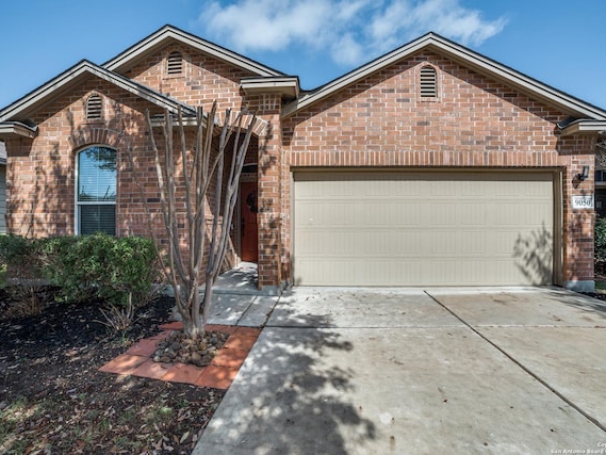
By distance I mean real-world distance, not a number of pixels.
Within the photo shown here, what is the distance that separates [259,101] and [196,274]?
3719 mm

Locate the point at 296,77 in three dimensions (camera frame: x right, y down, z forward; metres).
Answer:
(-0.11, -2.72, 5.27)

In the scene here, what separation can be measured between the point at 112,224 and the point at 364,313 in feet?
16.3

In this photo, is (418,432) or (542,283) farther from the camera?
(542,283)

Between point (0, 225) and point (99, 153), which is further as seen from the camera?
point (0, 225)

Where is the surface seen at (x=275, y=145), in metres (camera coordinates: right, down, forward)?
(-0.51, -1.53, 5.43)

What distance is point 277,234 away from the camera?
544cm

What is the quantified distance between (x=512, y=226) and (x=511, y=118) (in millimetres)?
2160

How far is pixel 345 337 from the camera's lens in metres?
3.59

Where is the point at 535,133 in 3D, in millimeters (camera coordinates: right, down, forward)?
(4624, -1865, 5817)

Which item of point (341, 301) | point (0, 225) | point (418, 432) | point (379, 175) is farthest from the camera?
point (0, 225)

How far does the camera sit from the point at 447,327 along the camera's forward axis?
393 cm

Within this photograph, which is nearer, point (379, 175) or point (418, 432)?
point (418, 432)

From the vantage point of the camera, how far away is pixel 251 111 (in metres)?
5.52

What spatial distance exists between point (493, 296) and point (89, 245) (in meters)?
6.75

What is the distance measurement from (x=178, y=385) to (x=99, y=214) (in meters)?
4.50

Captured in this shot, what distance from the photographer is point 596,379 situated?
2701mm

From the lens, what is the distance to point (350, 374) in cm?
275

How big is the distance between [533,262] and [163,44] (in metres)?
9.02

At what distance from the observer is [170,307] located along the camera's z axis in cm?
464

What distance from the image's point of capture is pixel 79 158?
5.68 m

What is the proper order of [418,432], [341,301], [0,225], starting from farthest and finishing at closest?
[0,225], [341,301], [418,432]

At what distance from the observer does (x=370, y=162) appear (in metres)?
5.79
